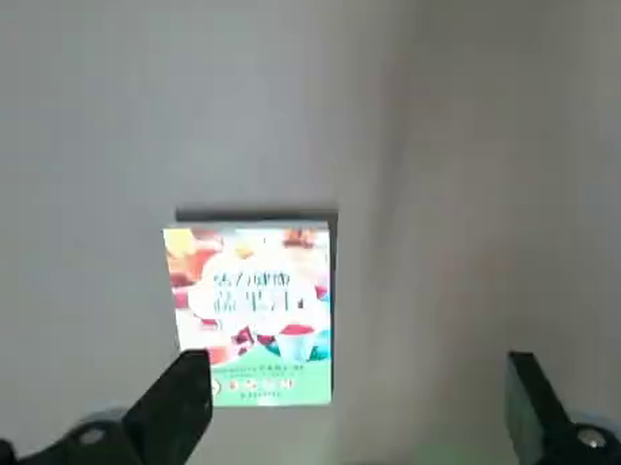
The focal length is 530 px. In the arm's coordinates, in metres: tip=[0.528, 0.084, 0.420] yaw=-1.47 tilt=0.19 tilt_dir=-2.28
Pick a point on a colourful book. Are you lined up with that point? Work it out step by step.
Colourful book: pixel (249, 281)
Going straight down, the gripper lands at: (336, 135)
Error right in the picture ≈ -0.100 m
Error up in the picture ≈ -0.157 m
Picture right, in the arm's axes = (cos(yaw), sin(yaw)) = (cos(-1.47), sin(-1.47)) = (0.101, -0.995)
Picture up, in the arm's axes = (-sin(yaw), cos(yaw)) = (0.995, 0.101)
Move = error right * picture right + error up * picture up = -0.100 * (0.101, -0.995) + (-0.157) * (0.995, 0.101) = (-0.166, 0.084) m
Goal = tip + move = (0.528, 0.084) + (-0.166, 0.084) = (0.362, 0.168) m
Length of the move = sqrt((-0.166)^2 + 0.084^2) = 0.186 m
Lined up (within 0.02 m)? 0.186 >= 0.02, so no
